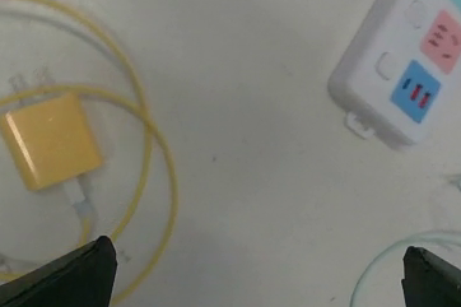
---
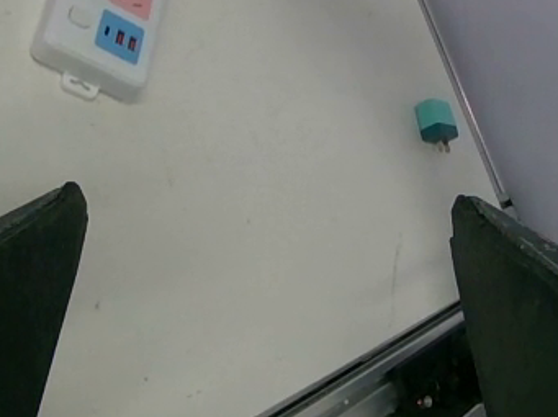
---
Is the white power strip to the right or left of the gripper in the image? left
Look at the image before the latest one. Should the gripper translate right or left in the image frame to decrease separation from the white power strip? right
